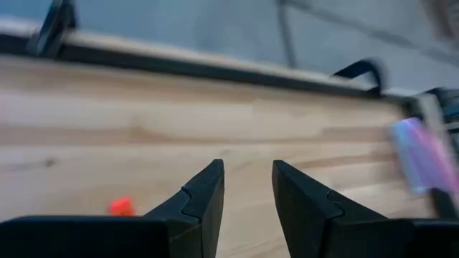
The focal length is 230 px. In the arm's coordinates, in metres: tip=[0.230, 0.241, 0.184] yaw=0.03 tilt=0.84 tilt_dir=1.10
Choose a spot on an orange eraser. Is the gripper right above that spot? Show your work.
Orange eraser: at (122, 208)
Where the gripper would land: (160, 199)
Offset right in the image ~ -0.040 m
Offset up in the image ~ -0.012 m
Image right, in the arm's axes = (cos(yaw), sin(yaw)) = (cos(0.03), sin(0.03)) = (1.000, 0.030)
Image up, in the arm's axes = (-sin(yaw), cos(yaw)) = (-0.030, 1.000)
Move = offset right * image right + offset up * image up = -0.040 * (1.000, 0.030) + (-0.012) * (-0.030, 1.000) = (-0.040, -0.013) m
New position = tip + move = (0.230, 0.241) + (-0.040, -0.013) = (0.190, 0.228) m
Length of the move = sqrt((-0.040)**2 + (-0.013)**2) = 0.042 m
Lined up (within 0.02 m)? 0.042 >= 0.02, so no
